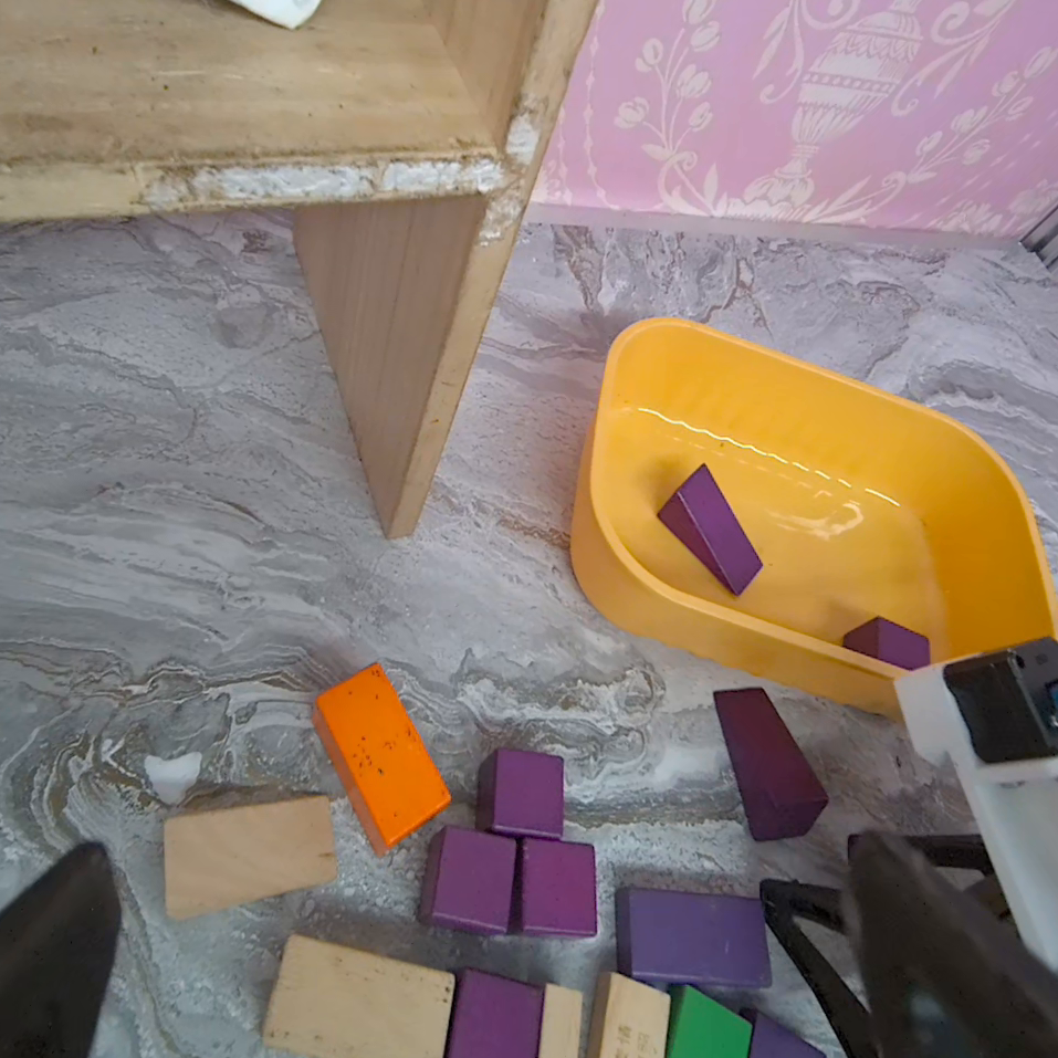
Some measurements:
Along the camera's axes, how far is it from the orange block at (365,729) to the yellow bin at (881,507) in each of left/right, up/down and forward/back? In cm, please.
right 29.2 / up 6.9 / forward 16.5
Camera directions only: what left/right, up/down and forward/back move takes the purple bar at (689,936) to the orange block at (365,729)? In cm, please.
left 12.9 / up 7.9 / back 0.3
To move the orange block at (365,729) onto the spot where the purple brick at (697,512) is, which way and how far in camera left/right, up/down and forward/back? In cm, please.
right 16.1 / up 7.2 / forward 10.7
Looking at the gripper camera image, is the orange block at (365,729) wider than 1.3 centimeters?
yes
